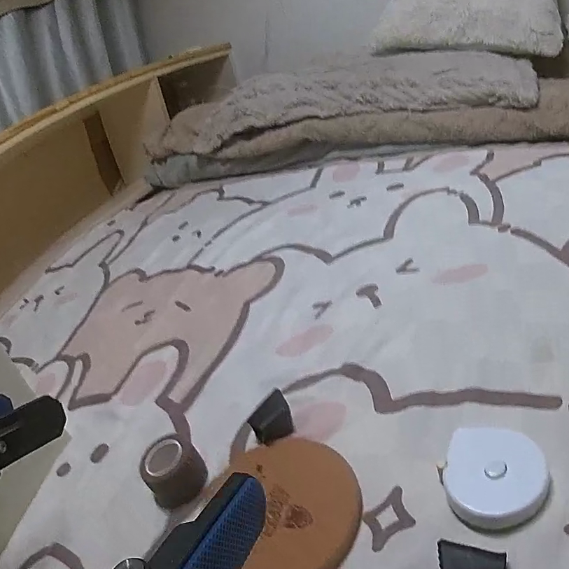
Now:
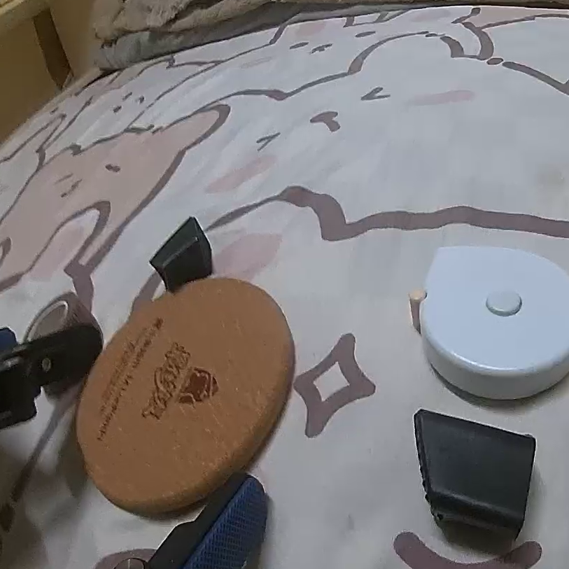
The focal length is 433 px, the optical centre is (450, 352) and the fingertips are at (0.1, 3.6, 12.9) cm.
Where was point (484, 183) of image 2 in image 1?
[492, 364]
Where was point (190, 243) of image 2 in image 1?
[278, 411]
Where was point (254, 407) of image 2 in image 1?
[337, 532]
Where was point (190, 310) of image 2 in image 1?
[283, 461]
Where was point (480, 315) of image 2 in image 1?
[480, 478]
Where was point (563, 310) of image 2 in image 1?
[533, 473]
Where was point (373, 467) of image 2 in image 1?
out of view
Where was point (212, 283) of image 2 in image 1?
[297, 442]
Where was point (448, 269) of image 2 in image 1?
[461, 447]
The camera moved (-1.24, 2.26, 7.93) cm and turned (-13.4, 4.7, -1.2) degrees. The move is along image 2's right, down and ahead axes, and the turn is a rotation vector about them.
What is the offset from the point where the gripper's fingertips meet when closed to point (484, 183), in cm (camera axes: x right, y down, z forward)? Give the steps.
Same point in image 1: (492, 364)
Lens distortion: too large to triangulate
Depth by eye ≈ 19.2 cm
Right of the camera ≈ 1.6 cm
Down from the camera ≈ -8.0 cm
From the fingertips = (right, down, depth) − fingertips = (1.6, -8.0, 19.2) − (0.1, 3.6, 12.9) = (1.5, -11.6, 6.3) cm
Would the fingertips close on that exact spot? no
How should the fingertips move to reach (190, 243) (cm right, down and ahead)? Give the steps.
Same point in image 1: (278, 411)
Lens distortion: too large to triangulate
Depth by eye ≈ 15.5 cm
Right of the camera ≈ -11.1 cm
Down from the camera ≈ -4.6 cm
From the fingertips = (right, down, depth) − fingertips = (-11.1, -4.6, 15.5) − (0.1, 3.6, 12.9) = (-11.2, -8.2, 2.6) cm
Would the fingertips close on that exact spot? no
